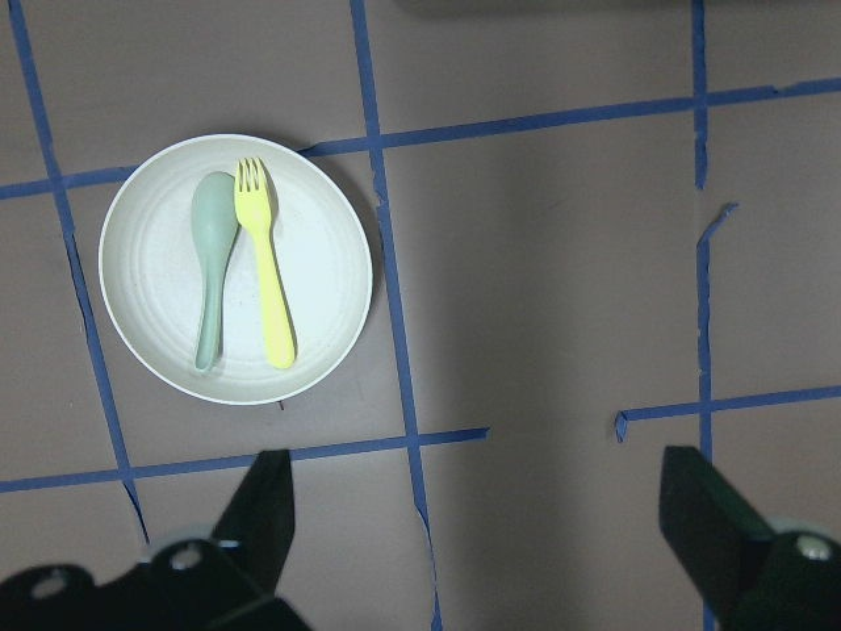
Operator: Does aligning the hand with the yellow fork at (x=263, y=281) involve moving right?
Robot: no
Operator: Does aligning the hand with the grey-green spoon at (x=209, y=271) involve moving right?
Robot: no
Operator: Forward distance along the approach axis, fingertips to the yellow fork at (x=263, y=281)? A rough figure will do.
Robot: I'd say 31 cm.
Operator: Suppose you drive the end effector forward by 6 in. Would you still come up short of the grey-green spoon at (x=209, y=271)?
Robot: yes
